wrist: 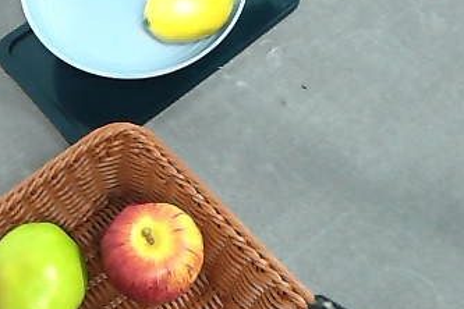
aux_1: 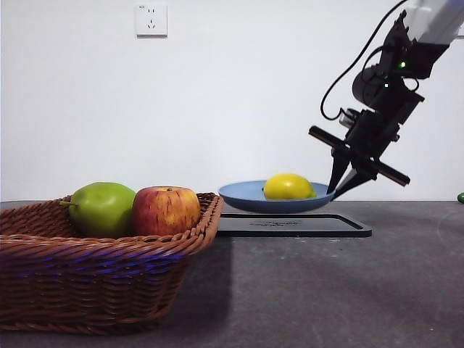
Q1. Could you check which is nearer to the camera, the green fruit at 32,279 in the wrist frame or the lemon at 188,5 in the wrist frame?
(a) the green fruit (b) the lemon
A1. a

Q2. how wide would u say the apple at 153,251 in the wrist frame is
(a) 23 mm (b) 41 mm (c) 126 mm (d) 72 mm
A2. d

